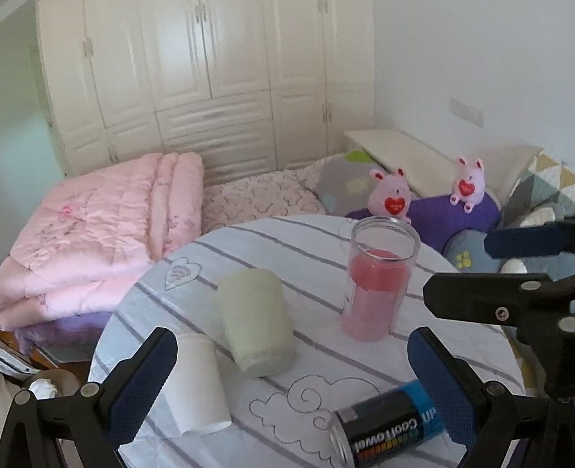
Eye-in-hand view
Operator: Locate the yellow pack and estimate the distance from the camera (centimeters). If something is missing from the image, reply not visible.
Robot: not visible
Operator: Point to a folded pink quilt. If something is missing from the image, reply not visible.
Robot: (93, 241)
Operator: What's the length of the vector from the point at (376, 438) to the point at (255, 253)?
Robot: Roughly 32.2 cm
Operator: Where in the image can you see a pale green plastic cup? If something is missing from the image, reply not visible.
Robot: (258, 321)
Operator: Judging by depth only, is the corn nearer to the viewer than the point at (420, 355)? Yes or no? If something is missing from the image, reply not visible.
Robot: not visible
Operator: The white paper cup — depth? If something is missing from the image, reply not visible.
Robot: Roughly 22.2 cm
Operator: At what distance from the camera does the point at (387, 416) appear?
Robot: Roughly 17.8 cm
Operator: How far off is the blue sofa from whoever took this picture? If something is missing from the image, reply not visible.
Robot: not visible
